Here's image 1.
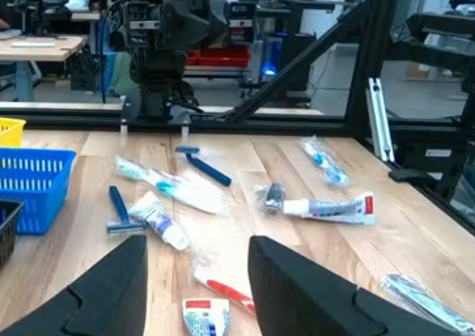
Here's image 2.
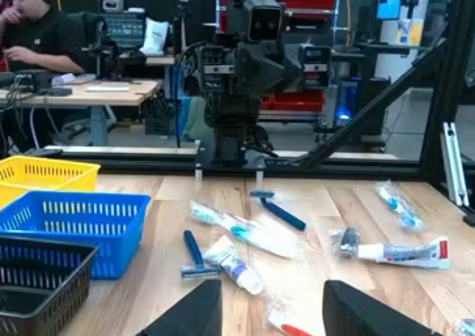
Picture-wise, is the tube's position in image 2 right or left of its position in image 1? right
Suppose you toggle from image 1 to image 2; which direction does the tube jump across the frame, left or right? right
